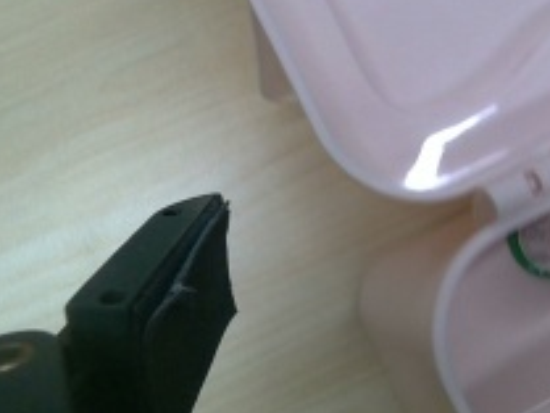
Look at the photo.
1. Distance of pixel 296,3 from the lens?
15.2 centimetres
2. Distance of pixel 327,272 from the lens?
24.6 centimetres
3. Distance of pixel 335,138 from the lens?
14.0 centimetres
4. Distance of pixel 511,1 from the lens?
16.1 centimetres
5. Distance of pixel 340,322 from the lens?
24.4 centimetres
